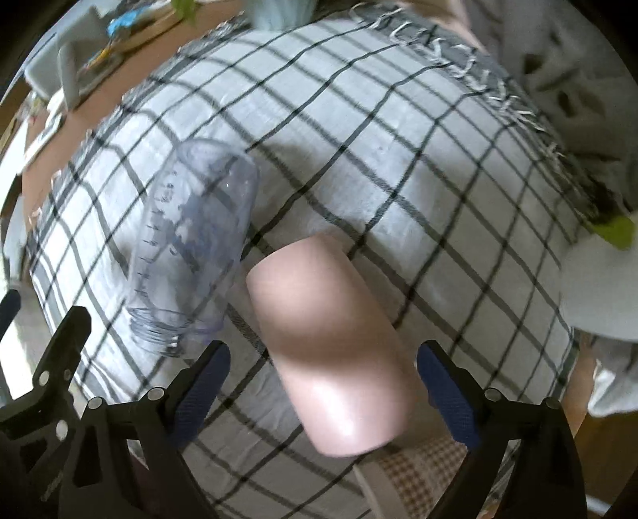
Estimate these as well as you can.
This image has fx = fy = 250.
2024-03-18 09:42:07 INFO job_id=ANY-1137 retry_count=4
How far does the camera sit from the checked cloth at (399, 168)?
Roughly 187 mm.
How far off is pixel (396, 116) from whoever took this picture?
Around 195 mm.
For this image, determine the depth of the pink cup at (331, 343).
It's 106 mm away.
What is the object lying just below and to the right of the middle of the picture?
It is a pink cup lying on its side.
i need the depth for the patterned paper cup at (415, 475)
Somewhere near 112 mm.
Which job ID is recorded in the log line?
ANY-1137
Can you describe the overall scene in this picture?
A robot's gripper reaches in from the bottom of the view over a round surface covered with a cloth. A pink cup and a clear plastic container lie on their sides on it, with another cup partly hidden near the bottom. Assorted household items and grey fabric are around the edges.
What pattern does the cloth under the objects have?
It has a grid of dark crossing lines on a pale background.
